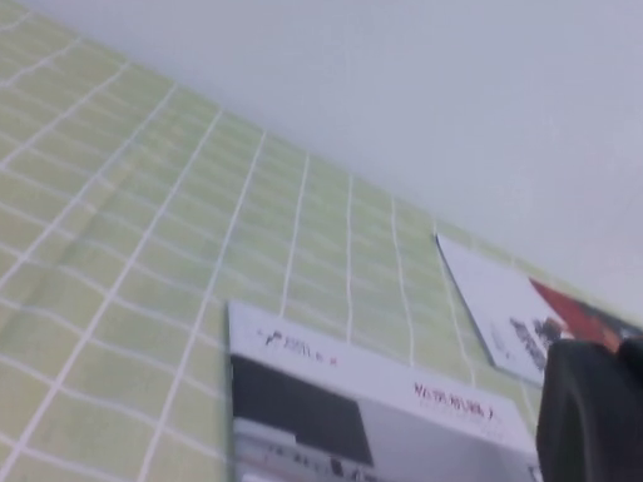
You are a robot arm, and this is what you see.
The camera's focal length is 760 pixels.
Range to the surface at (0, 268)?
Roughly 377 mm.
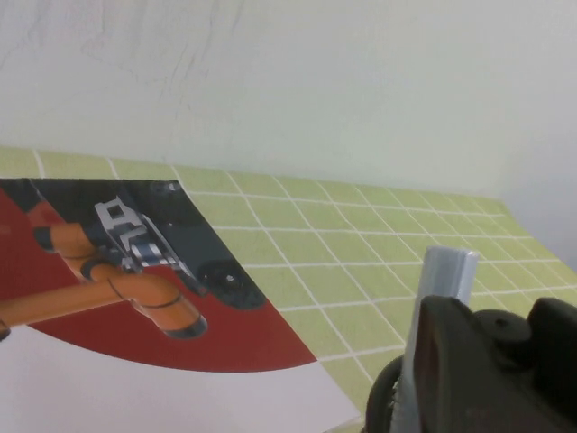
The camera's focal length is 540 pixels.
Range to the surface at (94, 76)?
Roughly 358 mm.
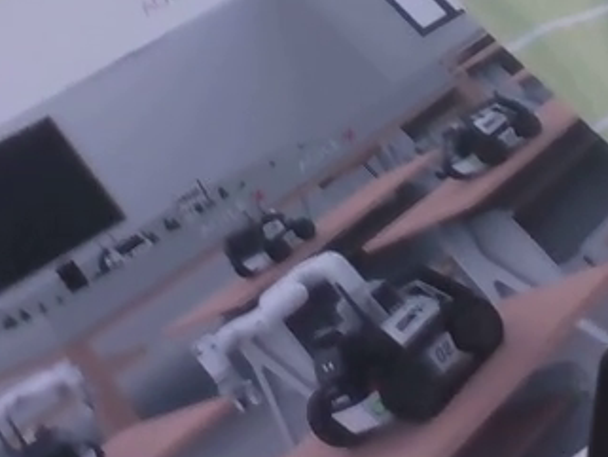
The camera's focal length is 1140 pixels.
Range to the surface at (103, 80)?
Roughly 374 mm.
